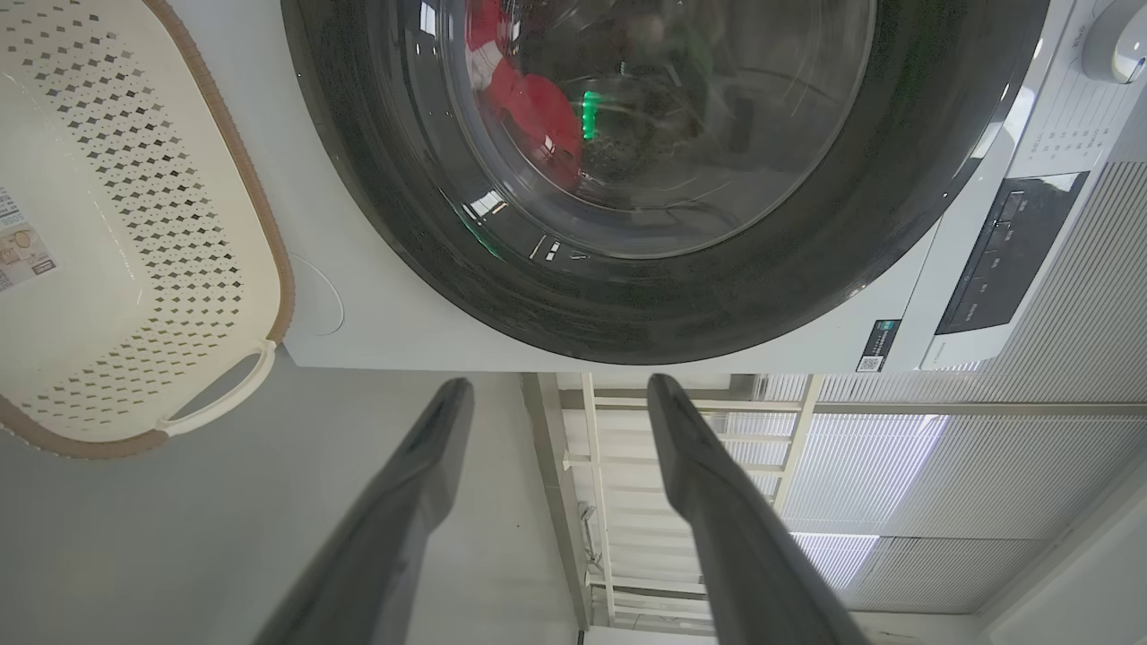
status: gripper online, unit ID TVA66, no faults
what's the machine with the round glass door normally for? It's for washing clothes and other laundry.
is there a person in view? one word No
What does the dark control panel seen at (1013, 255) measure lengthwise? 0.138 meters
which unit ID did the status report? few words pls Unit ID TVA66
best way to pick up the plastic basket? Grip it by the handle on its rim and keep it level as you lift.
Estimate the camera's range to the dark control panel seen at (1013, 255). 0.348 meters
